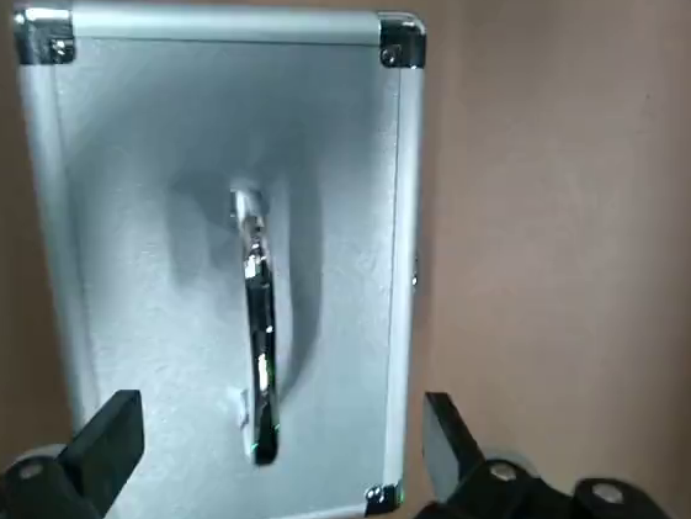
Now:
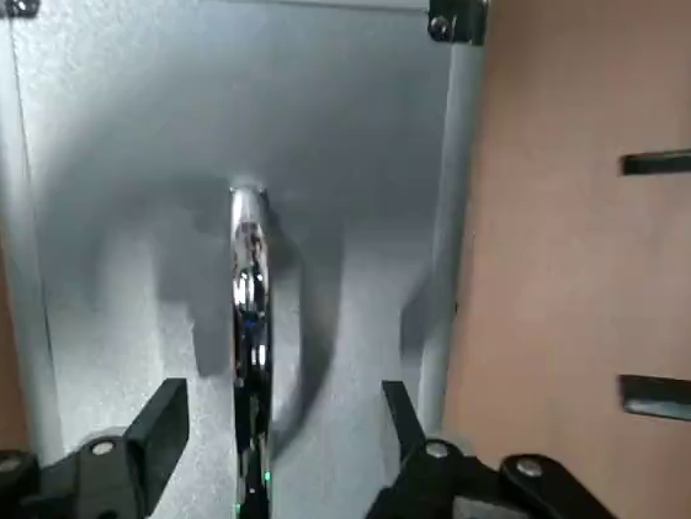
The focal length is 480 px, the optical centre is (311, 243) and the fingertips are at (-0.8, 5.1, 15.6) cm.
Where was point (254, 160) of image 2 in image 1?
[250, 165]
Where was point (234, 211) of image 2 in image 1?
[238, 206]
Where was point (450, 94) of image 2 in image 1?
[400, 107]
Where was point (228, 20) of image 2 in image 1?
[224, 58]
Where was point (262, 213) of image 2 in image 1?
[260, 208]
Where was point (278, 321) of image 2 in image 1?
[277, 290]
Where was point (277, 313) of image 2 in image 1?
[276, 283]
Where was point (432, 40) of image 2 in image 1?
[383, 66]
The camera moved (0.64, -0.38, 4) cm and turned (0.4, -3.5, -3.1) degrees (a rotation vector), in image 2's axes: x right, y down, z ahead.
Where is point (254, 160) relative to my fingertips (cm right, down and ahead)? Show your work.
In image 1: (250, 165)
Lens distortion: small
With the camera's turn undone = (250, 165) rotated by (-0.4, 3.5, 3.1) degrees = (284, 166)
Disparity in x = 284 - 254 = 30 px
Pixels from centre = 284 - 311 = -27 px
Depth = (focal length * move right - pixels from centre * move ahead) / disparity = (480 * 0.64 - (-27) * 4) / 30 = (307.2 - (-108)) / 30 = 415.2 / 30 = 13.8 cm
Right of the camera = (x - centre x) * depth / focal length = (254 - 311) * 13.8 / 480 = -1.6 cm
Down from the camera = (y - centre y) * depth / focal length = (160 - 243) * 13.8 / 480 = -2.4 cm
From the fingertips = (right, down, depth) - fingertips = (-1.6, -2.4, 13.8) - (-0.8, 5.1, 15.6) = (-0.8, -7.5, -1.8) cm
Between the fingers? no
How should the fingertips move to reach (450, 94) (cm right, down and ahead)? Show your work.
In image 1: (400, 107)
Lens distortion: small
With the camera's turn undone = (400, 107) rotated by (-0.4, 3.5, 3.1) degrees = (438, 115)
Disparity in y = 115 - 94 = 21 px
Pixels from centre = 115 - 243 = -128 px
Depth = (focal length * move down - pixels from centre * move ahead) / disparity = (480 * (-0.38) - (-128) * 4) / 21 = (-182.4 - (-512)) / 21 = 329.6 / 21 = 15.7 cm
Right of the camera = (x - centre x) * depth / focal length = (450 - 311) * 15.7 / 480 = 4.5 cm
Down from the camera = (y - centre y) * depth / focal length = (94 - 243) * 15.7 / 480 = -4.9 cm
From the fingertips = (right, down, depth) - fingertips = (4.5, -4.9, 15.7) - (-0.8, 5.1, 15.6) = (5.3, -10.0, 0.1) cm
Between the fingers? no
